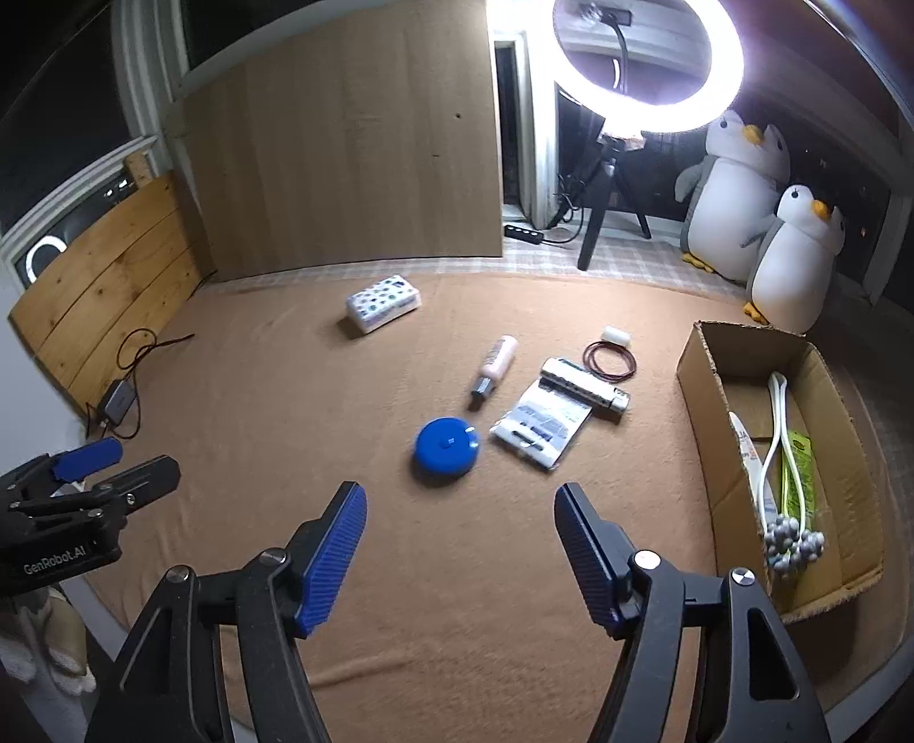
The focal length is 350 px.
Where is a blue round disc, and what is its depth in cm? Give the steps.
Location: (447, 446)
Endpoints: (414, 446), (478, 449)
Apparent span = sqrt((478 - 414)**2 + (449 - 446)**2) = 64 px
Real span ~ 5.1 cm
Depth = focal length * real span / apparent span = 350 * 5.1 / 64 = 27.9 cm
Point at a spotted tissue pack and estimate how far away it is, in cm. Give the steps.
Location: (384, 302)
Endpoints: (351, 318), (413, 286)
Apparent span = sqrt((413 - 351)**2 + (318 - 286)**2) = 70 px
Real span ~ 8.0 cm
Depth = focal length * real span / apparent span = 350 * 8.0 / 70 = 40.0 cm
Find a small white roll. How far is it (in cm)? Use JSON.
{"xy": [616, 336], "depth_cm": 33.1}
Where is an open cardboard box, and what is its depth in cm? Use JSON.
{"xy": [694, 378], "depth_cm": 26.2}
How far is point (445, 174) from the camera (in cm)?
40.6
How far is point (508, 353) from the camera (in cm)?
32.4
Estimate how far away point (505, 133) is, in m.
0.444
